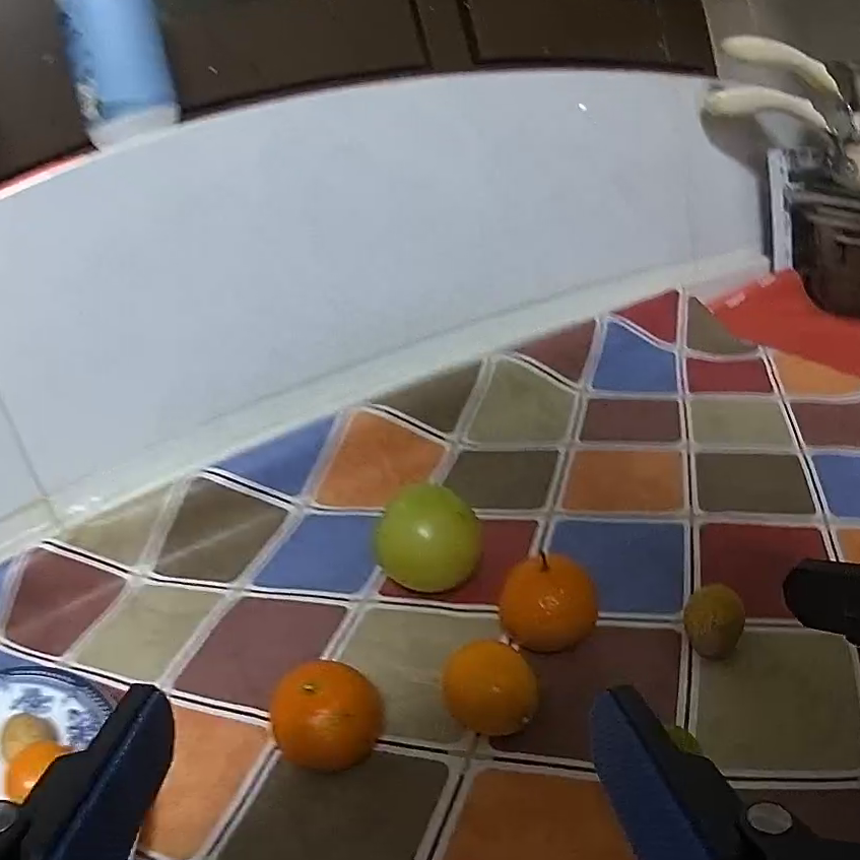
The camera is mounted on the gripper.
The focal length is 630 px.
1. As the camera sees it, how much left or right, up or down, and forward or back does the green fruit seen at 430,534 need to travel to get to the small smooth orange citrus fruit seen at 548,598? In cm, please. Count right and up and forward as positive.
4.3, -2.4, -4.1
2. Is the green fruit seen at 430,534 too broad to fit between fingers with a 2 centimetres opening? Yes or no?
yes
